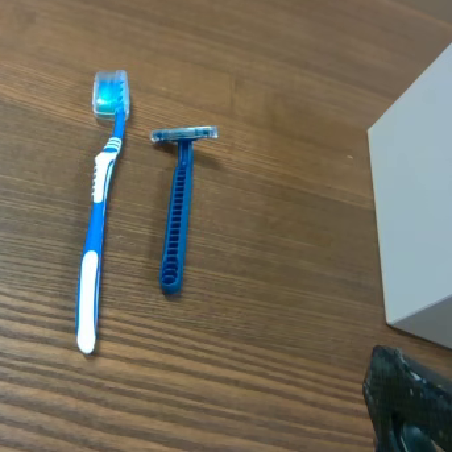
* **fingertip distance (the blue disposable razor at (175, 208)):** 0.162 meters
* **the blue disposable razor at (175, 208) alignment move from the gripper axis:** right 0.008 meters, down 0.035 meters
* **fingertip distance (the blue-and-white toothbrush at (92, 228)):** 0.138 meters
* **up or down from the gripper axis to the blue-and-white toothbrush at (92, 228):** down
